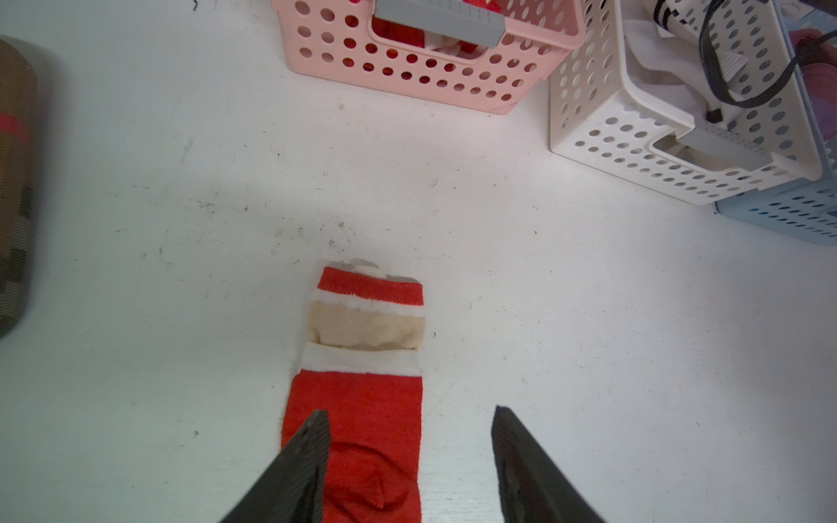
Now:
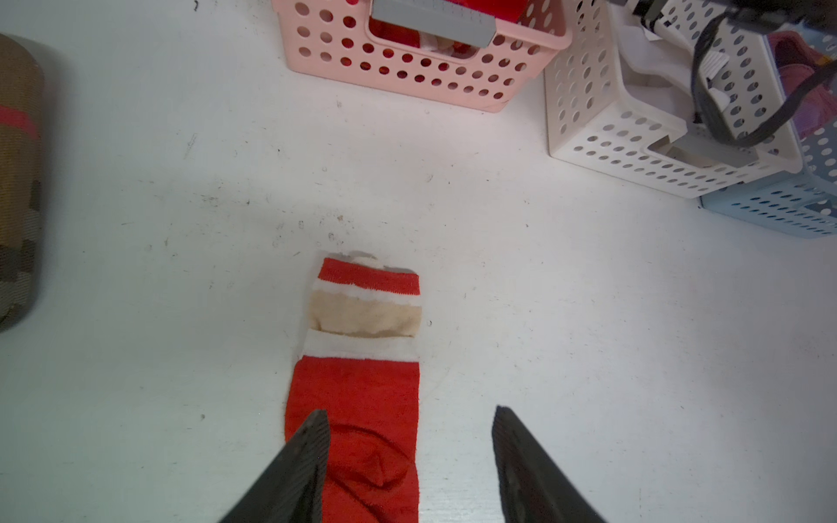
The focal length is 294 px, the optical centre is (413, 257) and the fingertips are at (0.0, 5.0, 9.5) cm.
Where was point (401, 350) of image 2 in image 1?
[403, 363]
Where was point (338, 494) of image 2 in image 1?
[336, 517]
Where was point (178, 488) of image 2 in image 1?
[169, 508]
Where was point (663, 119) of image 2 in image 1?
[669, 113]
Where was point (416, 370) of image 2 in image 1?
[419, 385]
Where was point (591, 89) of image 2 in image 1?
[594, 82]
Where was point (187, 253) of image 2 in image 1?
[183, 261]
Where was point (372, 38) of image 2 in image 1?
[375, 38]
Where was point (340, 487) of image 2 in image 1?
[338, 509]
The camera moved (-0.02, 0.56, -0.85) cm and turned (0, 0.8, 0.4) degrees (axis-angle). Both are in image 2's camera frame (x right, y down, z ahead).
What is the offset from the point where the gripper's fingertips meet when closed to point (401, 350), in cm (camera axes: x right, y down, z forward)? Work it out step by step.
In image 1: (403, 363)
Lens distortion: small
Corrected for the turn = (403, 363) rotated by (0, -0.8, -0.4) degrees = (400, 363)
Parallax in y = 363 - 350 = 13 px
Pixels from centre = 363 - 257 = 106 px
Depth = (focal length × move down - pixels from centre × move ahead) / parallax = (294 × 0.56 - 106 × (-0.85)) / 13 = (164.64 - (-90.1)) / 13 = 254.74 / 13 = 19.6 cm
Right of the camera ≈ -0.8 cm
Down from the camera ≈ 5.8 cm
From the fingertips = (right, down, depth) - fingertips = (-0.8, 5.8, 19.6) - (0.0, 5.0, 9.5) = (-0.8, 0.8, 10.1) cm
Between the fingers? no
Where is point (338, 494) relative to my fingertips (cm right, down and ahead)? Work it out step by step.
In image 1: (336, 517)
Lens distortion: small
Corrected for the turn = (336, 517) rotated by (0, -0.8, -0.4) degrees = (333, 519)
Parallax in y = 519 - 494 = 25 px
Pixels from centre = 519 - 257 = 262 px
Depth = (focal length × move down - pixels from centre × move ahead) / parallax = (294 × 0.56 - 262 × (-0.85)) / 25 = (164.64 - (-222.7)) / 25 = 387.34 / 25 = 15.5 cm
Right of the camera ≈ -3.9 cm
Down from the camera ≈ 11.7 cm
From the fingertips = (right, down, depth) - fingertips = (-3.9, 11.7, 15.5) - (0.0, 5.0, 9.5) = (-3.9, 6.7, 6.0) cm
Between the fingers? no
